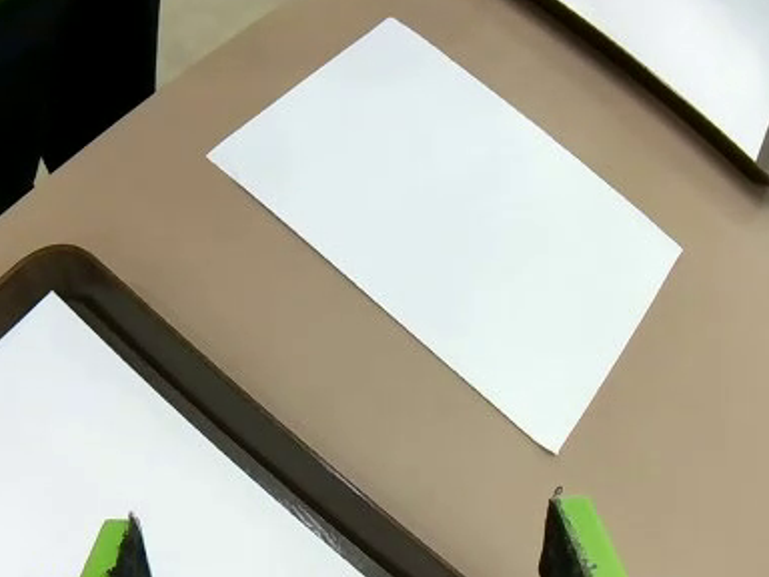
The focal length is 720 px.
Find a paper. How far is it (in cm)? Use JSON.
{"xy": [523, 271], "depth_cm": 47.9}
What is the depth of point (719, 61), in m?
0.62
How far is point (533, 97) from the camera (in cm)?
55.0
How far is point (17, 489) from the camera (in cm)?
35.6
